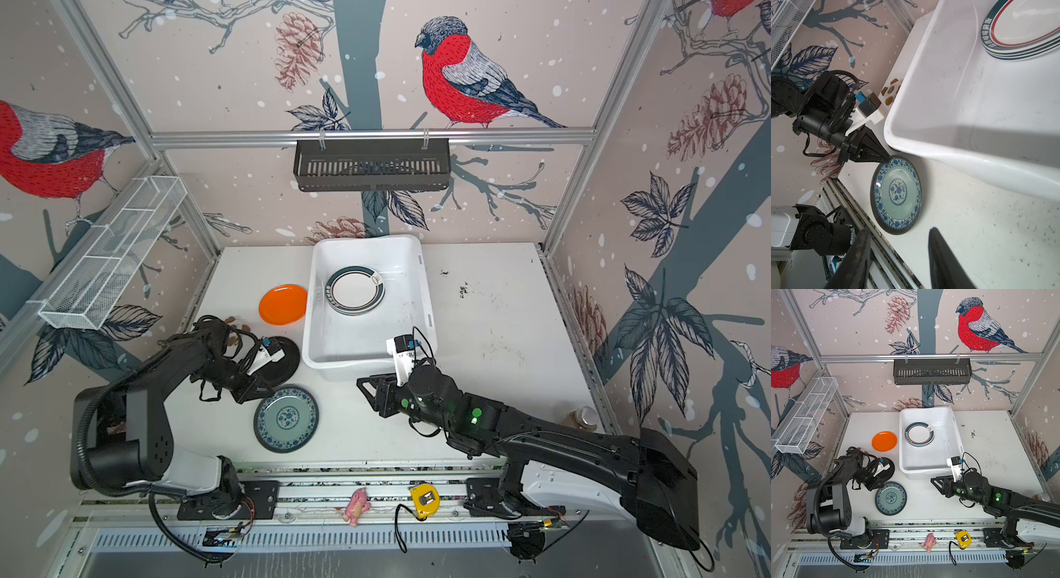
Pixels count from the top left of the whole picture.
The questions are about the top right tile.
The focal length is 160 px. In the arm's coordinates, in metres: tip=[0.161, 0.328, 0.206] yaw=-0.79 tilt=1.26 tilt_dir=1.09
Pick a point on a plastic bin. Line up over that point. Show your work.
Plastic bin: pixel (994, 113)
Going straight down, the gripper lands at: (1002, 257)
Gap right in the picture ~ 0.062 m, after correcting for the viewing angle (in raw pixels, the point is left of the landing spot)
Gap up in the picture ~ 0.195 m
Picture right, in the arm's axes = (cos(yaw), sin(yaw)) = (cos(-0.79), sin(-0.79)) = (0.704, -0.710)
Picture up, in the arm's axes = (-sin(yaw), cos(yaw)) = (0.710, 0.704)
Move = gap right * picture right + gap up * picture up = 0.062 * (0.704, -0.710) + 0.195 * (0.710, 0.704) = (0.182, 0.093) m
Goal = tip + move = (0.161, 0.328) + (0.182, 0.093) = (0.343, 0.421) m
Distance to move = sqrt(0.182**2 + 0.093**2) = 0.204 m
Lined up before moving (within 0.02 m)? 0.204 >= 0.02, so no
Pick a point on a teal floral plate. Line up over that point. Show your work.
Teal floral plate: pixel (896, 195)
Going straight down, the gripper lands at: (1002, 257)
Gap right in the picture ~ -0.174 m
Gap up in the picture ~ 0.119 m
Picture right, in the arm's axes = (cos(yaw), sin(yaw)) = (cos(-0.79), sin(-0.79)) = (0.704, -0.710)
Picture up, in the arm's axes = (-sin(yaw), cos(yaw)) = (0.710, 0.704)
Move = gap right * picture right + gap up * picture up = -0.174 * (0.704, -0.710) + 0.119 * (0.710, 0.704) = (-0.038, 0.207) m
Goal = tip + move = (0.161, 0.328) + (-0.038, 0.207) = (0.123, 0.535) m
Distance to move = sqrt((-0.038)**2 + 0.207**2) = 0.210 m
Lined up before moving (within 0.02 m)? 0.210 >= 0.02, so no
